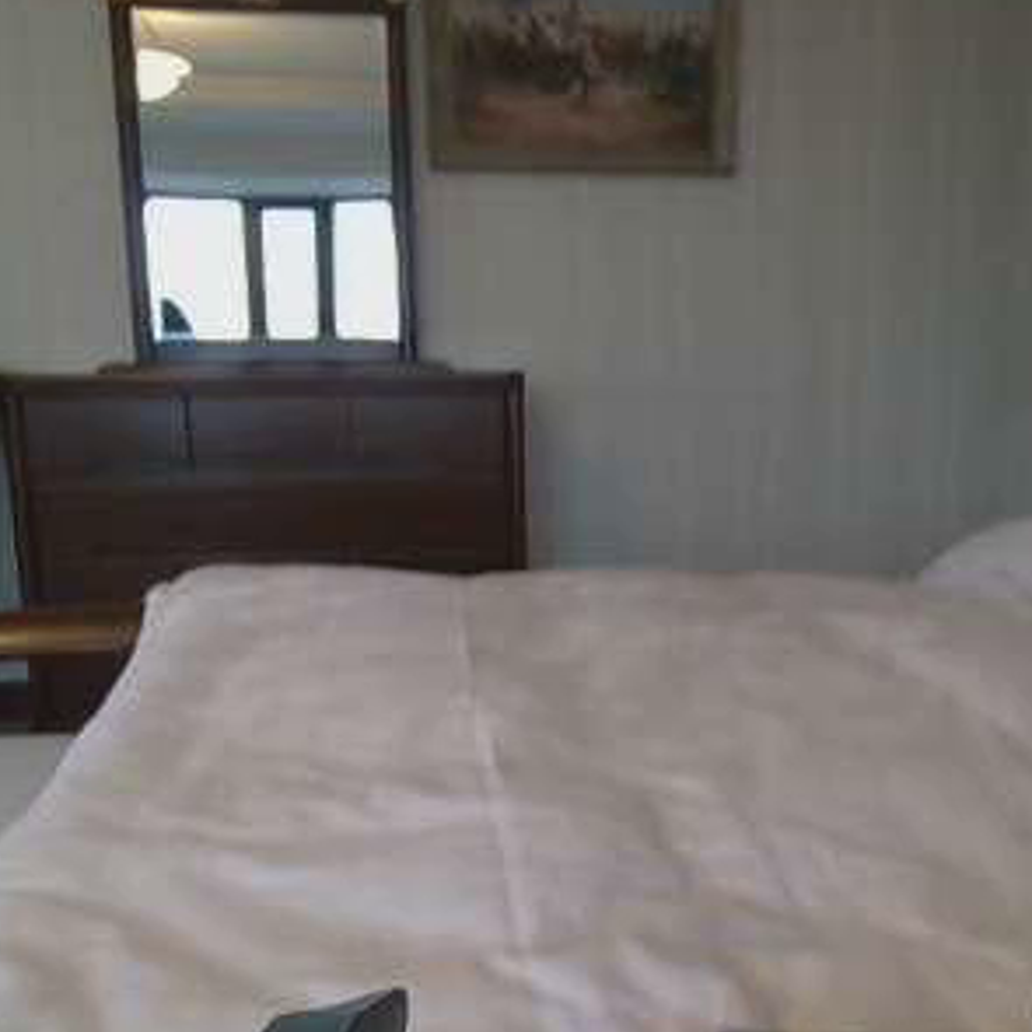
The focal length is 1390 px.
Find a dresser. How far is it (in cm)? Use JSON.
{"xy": [148, 474], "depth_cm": 307.8}
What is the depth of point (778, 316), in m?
3.772
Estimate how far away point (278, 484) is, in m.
3.138
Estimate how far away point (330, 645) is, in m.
1.262
